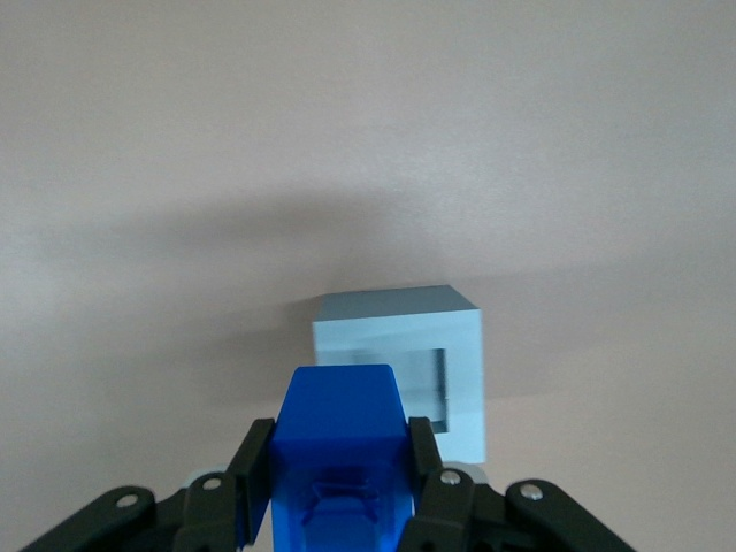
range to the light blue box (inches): 10
